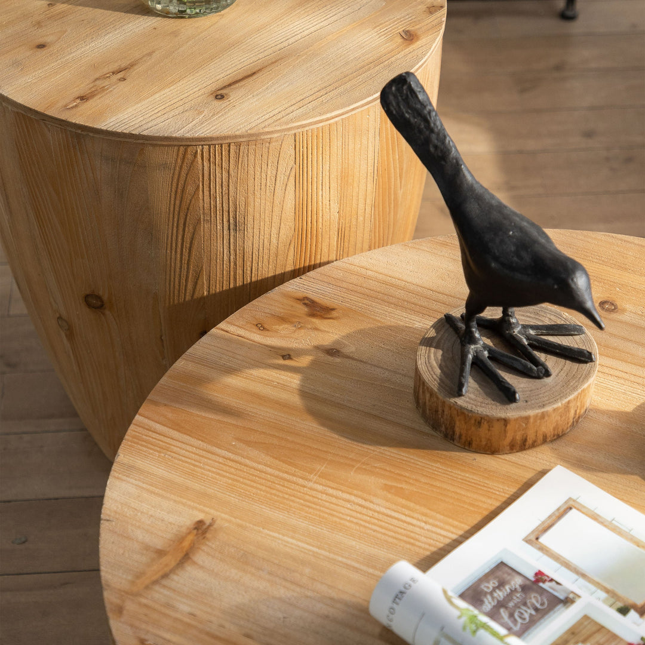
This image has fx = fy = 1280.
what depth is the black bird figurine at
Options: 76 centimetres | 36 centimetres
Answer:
76 centimetres
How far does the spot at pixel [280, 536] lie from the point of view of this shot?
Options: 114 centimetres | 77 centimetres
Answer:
77 centimetres
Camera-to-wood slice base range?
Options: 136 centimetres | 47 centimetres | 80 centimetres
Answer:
80 centimetres
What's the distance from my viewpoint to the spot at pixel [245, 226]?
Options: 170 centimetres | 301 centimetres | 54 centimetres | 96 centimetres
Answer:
96 centimetres
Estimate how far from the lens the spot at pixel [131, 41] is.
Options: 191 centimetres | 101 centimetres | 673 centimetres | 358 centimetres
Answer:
101 centimetres
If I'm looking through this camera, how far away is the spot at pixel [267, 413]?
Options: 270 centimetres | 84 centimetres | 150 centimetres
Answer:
84 centimetres
